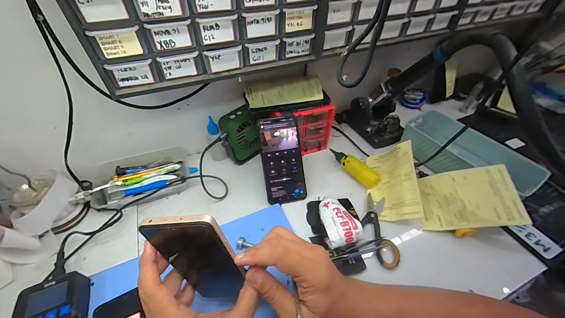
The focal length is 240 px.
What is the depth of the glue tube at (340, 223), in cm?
41.5
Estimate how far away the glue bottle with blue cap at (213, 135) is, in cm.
51.1
